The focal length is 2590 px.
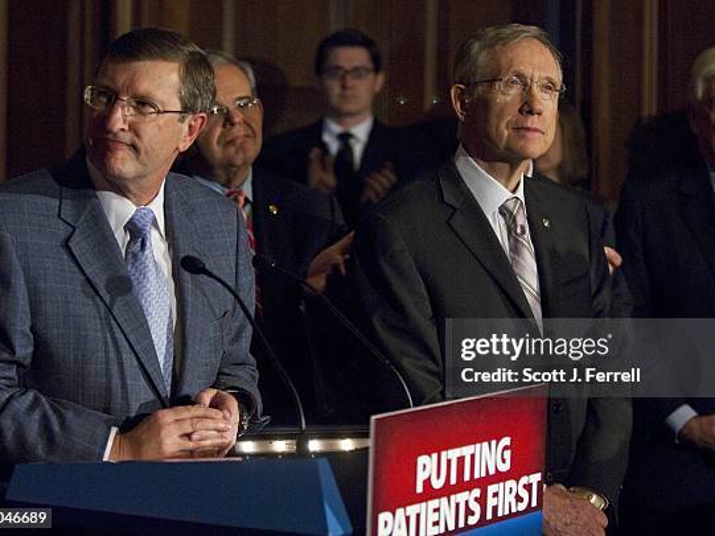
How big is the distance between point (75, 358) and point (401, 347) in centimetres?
105

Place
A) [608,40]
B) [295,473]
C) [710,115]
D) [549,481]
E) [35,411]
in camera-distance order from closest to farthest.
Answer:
[295,473], [35,411], [549,481], [710,115], [608,40]

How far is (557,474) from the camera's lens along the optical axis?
18.3 feet

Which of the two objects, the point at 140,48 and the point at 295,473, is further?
the point at 140,48

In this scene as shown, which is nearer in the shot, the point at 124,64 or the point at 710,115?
the point at 124,64

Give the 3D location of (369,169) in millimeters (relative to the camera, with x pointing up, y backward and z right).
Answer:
(305, -8009, 37)

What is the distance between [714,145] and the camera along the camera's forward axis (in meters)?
7.53

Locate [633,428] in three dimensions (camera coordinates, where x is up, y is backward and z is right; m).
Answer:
(-0.45, -7.27, 0.78)

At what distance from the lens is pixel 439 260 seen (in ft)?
17.9

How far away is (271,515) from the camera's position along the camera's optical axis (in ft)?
10.7

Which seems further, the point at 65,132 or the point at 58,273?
the point at 65,132

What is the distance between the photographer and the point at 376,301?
17.5 ft

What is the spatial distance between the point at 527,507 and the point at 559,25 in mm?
5242

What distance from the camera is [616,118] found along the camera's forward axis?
888cm

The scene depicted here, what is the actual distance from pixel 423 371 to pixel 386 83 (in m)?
3.59

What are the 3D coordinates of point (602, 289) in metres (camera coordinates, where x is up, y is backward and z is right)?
(-0.05, -5.98, 0.56)

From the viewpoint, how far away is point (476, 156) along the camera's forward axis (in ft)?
19.0

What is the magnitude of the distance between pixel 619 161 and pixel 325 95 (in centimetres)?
119

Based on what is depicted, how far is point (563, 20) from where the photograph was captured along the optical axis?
8.95m

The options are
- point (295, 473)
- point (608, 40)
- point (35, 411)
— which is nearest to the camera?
point (295, 473)

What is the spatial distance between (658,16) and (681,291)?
1.93 metres

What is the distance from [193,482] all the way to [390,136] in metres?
4.89

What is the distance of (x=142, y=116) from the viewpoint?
15.5 ft
